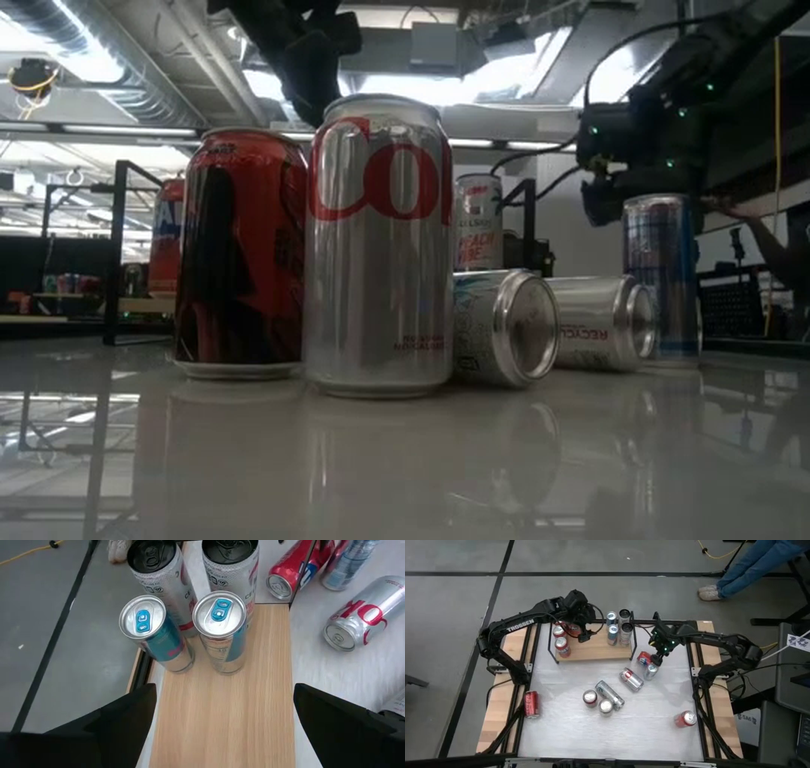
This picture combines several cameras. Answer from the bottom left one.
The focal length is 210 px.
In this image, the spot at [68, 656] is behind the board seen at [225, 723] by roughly 117.9 centimeters.
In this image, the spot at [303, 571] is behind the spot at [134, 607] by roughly 4.6 centimeters.
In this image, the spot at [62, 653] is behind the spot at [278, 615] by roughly 115.1 centimeters.
